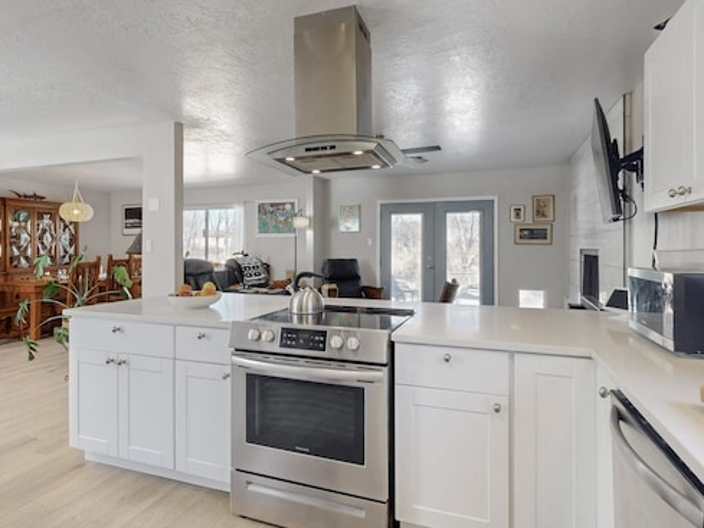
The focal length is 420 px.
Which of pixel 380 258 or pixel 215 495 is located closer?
pixel 215 495

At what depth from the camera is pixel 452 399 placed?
163 cm

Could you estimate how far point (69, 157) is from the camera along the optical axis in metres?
3.90

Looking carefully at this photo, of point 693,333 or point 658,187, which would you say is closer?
point 693,333

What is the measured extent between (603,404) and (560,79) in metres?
2.20

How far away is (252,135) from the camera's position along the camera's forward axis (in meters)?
4.04

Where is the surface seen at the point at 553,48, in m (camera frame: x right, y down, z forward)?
(1.11, -1.20, 2.25)

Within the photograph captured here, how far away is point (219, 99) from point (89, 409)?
7.14 ft

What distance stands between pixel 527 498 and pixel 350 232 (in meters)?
5.60

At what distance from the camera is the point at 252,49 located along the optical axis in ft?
7.36

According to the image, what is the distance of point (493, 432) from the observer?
62.6 inches

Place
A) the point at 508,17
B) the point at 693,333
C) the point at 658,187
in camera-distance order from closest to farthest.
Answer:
the point at 693,333, the point at 658,187, the point at 508,17

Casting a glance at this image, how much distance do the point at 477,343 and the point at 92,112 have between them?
3422 millimetres

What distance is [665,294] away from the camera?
138cm

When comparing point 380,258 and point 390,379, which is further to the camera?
point 380,258

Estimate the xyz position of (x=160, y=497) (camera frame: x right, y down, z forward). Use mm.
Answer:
(-944, 1145, 2100)

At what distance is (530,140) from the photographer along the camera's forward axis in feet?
14.1

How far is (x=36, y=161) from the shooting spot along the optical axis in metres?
4.09

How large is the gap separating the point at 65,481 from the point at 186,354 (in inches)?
38.8

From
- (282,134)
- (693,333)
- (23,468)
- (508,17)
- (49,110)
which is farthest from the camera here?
(282,134)

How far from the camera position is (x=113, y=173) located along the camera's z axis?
6.01 m

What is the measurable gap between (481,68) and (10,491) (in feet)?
11.3

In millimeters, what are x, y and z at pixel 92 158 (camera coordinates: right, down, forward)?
(-2408, -981, 3822)
